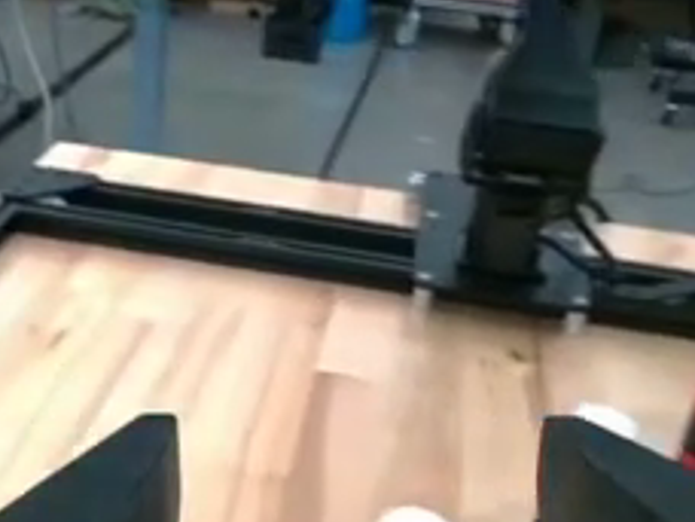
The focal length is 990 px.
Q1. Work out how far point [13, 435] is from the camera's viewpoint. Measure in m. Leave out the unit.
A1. 0.52

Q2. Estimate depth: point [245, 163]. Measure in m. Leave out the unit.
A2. 3.05

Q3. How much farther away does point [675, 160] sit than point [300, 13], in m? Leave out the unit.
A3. 1.36

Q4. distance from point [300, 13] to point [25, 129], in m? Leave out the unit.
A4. 1.32

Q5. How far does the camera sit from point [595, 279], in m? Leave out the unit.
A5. 0.73

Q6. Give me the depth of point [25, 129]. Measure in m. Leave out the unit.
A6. 3.11

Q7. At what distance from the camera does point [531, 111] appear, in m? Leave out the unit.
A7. 0.64

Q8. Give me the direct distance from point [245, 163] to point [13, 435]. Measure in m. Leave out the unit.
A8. 2.56

